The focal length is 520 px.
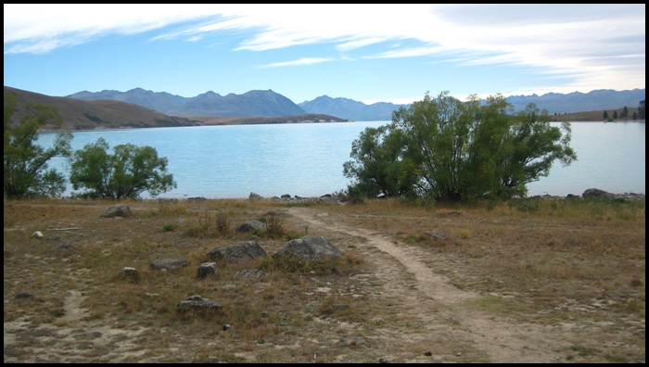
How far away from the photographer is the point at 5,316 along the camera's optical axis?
889 cm

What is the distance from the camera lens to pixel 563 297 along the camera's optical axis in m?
9.85

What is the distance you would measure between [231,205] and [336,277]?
1733 cm

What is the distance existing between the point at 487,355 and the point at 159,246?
439 inches

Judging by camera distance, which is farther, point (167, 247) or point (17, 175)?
point (17, 175)

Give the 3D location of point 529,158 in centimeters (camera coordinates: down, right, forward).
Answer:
(-178, 1430, 3600)

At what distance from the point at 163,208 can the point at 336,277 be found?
13.5 meters

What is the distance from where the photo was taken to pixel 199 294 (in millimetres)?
10328

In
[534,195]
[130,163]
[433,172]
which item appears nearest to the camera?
[433,172]

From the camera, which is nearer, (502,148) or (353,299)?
(353,299)

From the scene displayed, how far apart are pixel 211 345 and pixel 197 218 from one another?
1419 centimetres

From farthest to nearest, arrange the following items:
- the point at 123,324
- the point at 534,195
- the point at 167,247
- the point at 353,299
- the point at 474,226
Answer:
the point at 534,195, the point at 474,226, the point at 167,247, the point at 353,299, the point at 123,324

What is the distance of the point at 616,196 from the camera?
39.7m

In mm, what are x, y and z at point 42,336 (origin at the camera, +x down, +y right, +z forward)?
(2360, -4341, 7949)

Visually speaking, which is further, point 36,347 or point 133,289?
point 133,289

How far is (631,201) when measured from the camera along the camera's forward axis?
3472 centimetres

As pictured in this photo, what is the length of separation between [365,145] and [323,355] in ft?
103

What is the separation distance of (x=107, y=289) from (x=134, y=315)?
2039 millimetres

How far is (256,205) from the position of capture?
29406mm

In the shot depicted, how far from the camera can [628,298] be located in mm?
9602

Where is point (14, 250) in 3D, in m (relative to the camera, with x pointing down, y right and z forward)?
(1.89, -8.73, 14.55)

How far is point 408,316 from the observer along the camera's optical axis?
8.95m

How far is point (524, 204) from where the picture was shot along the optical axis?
89.5 feet
